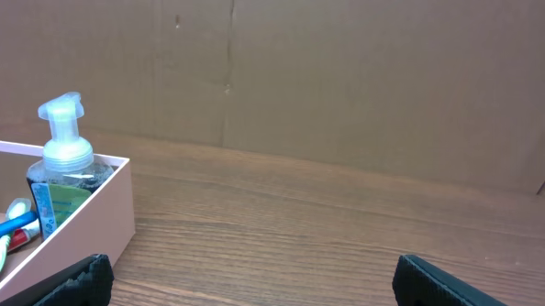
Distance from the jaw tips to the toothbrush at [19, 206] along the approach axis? 0.210 m more.
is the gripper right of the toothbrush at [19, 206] yes
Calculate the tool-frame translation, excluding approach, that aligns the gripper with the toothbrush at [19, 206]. Move 0.261 m left and 0.112 m down.
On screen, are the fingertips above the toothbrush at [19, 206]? No.
